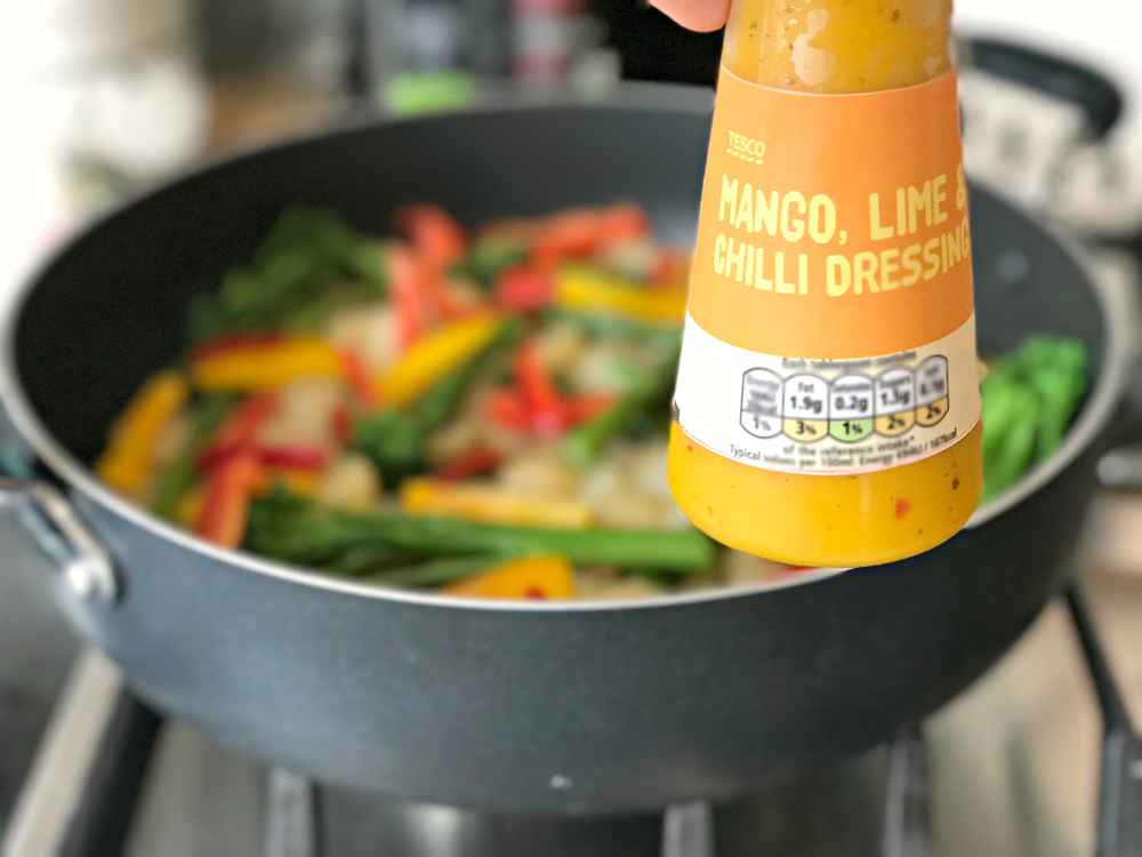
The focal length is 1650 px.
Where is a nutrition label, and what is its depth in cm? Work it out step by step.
Pixel: (828, 403)
Edges: (675, 403), (979, 403)
Size in the image = 979 - 675 = 304 px
True size: about 5.6 cm
Distance = focal length * true size / size in the image = 1650 * 5.6 / 304 = 30.4 cm
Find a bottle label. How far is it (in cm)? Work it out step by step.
Pixel: (833, 280)
Edges: (819, 472), (843, 95)
Size in the image = sqrt((843 - 819)^2 + (472 - 95)^2) = 378 px
True size: about 6.9 cm
Distance = focal length * true size / size in the image = 1650 * 6.9 / 378 = 30.1 cm
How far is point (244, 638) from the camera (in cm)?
38.7
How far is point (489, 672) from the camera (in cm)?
37.4
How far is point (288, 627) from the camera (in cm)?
38.1
